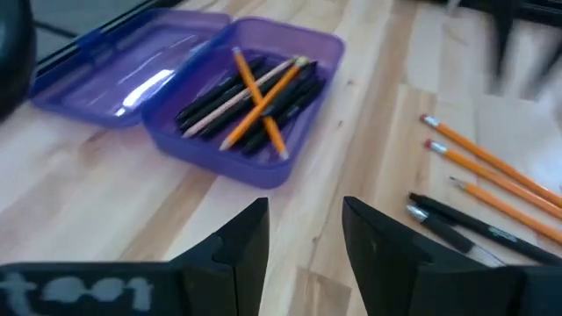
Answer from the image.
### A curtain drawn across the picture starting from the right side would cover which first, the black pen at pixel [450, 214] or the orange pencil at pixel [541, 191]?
the orange pencil

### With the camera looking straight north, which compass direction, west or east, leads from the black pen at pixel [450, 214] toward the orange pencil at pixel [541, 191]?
east

